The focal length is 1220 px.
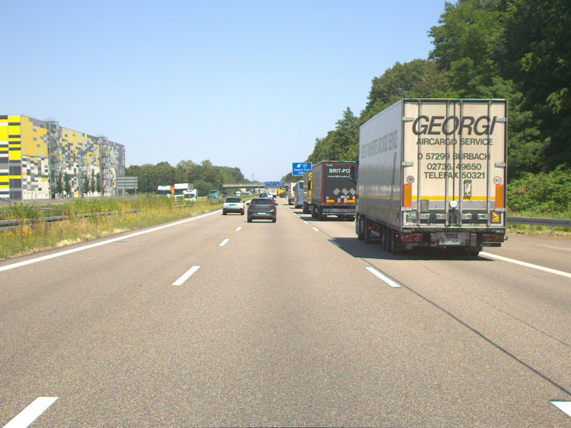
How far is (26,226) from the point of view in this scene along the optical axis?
38764 mm

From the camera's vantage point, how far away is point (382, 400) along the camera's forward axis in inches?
356

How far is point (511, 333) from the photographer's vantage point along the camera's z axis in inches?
538

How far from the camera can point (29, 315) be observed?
50.1ft

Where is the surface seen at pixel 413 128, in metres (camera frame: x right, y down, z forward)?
(3.06, -2.01, 29.13)

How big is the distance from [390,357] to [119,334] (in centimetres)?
328

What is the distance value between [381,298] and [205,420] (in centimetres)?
1010

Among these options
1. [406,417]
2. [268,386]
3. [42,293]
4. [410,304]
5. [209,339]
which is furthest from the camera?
[42,293]

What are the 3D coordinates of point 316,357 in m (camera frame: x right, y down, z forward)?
(0.29, 1.34, 11.47)

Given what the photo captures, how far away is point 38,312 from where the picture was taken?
51.2 ft

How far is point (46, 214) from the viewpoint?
41.7 m

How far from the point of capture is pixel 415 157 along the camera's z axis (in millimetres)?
28801

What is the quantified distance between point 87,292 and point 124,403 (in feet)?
32.9

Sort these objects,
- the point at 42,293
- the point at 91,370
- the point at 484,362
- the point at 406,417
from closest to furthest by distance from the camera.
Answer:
1. the point at 406,417
2. the point at 91,370
3. the point at 484,362
4. the point at 42,293

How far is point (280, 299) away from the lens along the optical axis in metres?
17.7

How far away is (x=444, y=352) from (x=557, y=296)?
7448 millimetres

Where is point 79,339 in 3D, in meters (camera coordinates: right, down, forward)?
(-2.13, 1.29, 12.65)

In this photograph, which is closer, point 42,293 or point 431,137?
point 42,293

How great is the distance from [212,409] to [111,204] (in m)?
50.5

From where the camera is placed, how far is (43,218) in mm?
38452

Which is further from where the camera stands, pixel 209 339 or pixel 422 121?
pixel 422 121

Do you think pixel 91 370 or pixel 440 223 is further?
pixel 440 223

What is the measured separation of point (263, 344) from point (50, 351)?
2159mm
